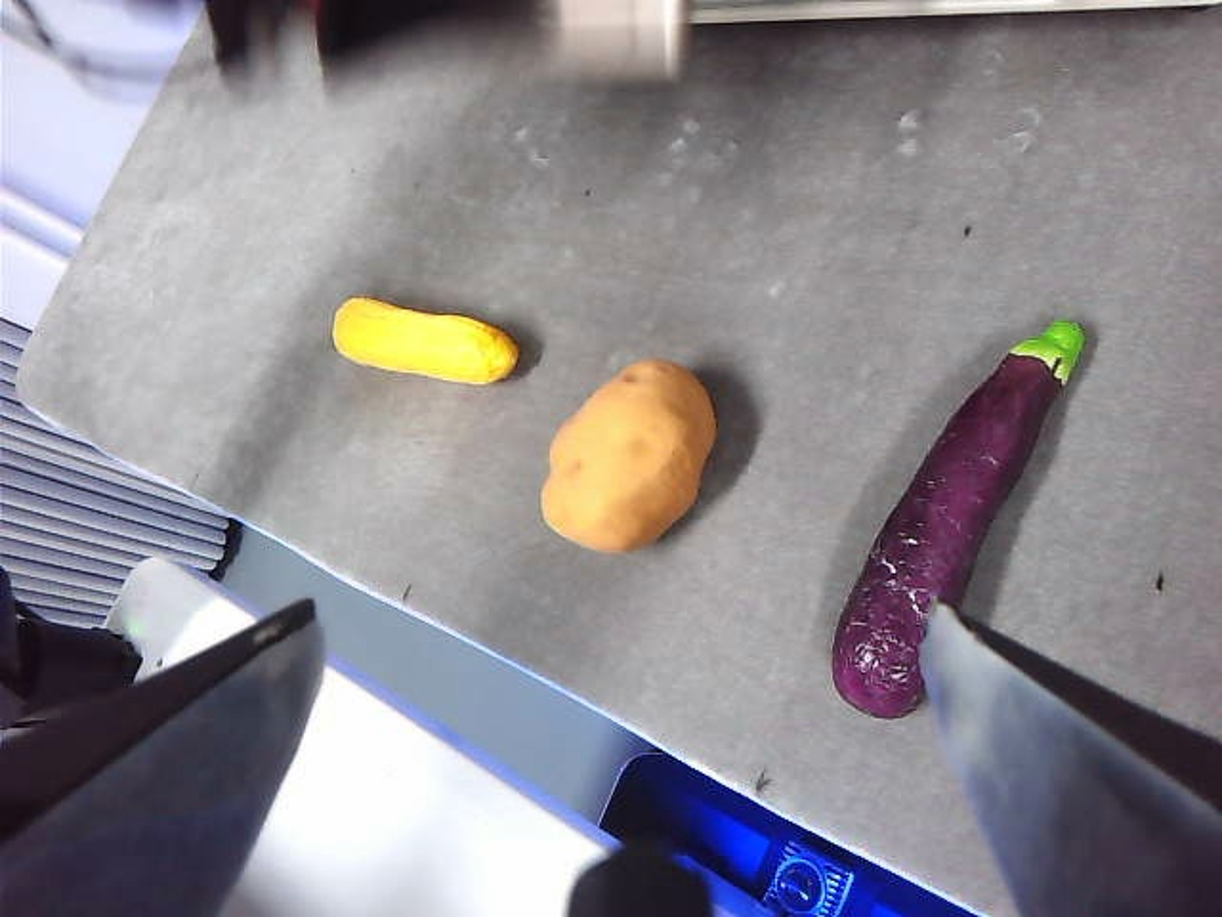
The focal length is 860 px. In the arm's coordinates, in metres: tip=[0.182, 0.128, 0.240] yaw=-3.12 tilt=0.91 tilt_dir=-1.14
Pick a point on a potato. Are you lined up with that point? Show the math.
Potato: pixel (631, 453)
Going straight down, the gripper lands at: (901, 765)
Gap right in the picture ≈ -0.084 m
Gap up in the picture ≈ 0.121 m
Picture right, in the arm's axes = (cos(yaw), sin(yaw)) = (cos(-3.12), sin(-3.12)) = (-1.000, -0.022)
Picture up, in the arm's axes = (-sin(yaw), cos(yaw)) = (0.022, -1.000)
Move = gap right × picture right + gap up × picture up = -0.084 × (-1.000, -0.022) + 0.121 × (0.022, -1.000) = (0.087, -0.119) m
New position = tip + move = (0.182, 0.128) + (0.087, -0.119) = (0.269, 0.009) m
Distance to move = √(0.087² + (-0.119)²) = 0.147 m
Lined up (within 0.02 m)? 0.147 ≥ 0.02, so no
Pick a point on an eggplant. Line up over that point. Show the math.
Eggplant: pixel (927, 545)
Going straight down, the gripper lands at: (901, 765)
Gap right in the picture ≈ 0.025 m
Gap up in the picture ≈ 0.069 m
Picture right, in the arm's axes = (cos(yaw), sin(yaw)) = (cos(-3.12), sin(-3.12)) = (-1.000, -0.022)
Picture up, in the arm's axes = (-sin(yaw), cos(yaw)) = (0.022, -1.000)
Move = gap right × picture right + gap up × picture up = 0.025 × (-1.000, -0.022) + 0.069 × (0.022, -1.000) = (-0.023, -0.070) m
New position = tip + move = (0.182, 0.128) + (-0.023, -0.070) = (0.159, 0.058) m
Distance to move = √((-0.023)² + (-0.070)²) = 0.074 m
Lined up before the move (within 0.02 m)? 0.074 ≥ 0.02, so no
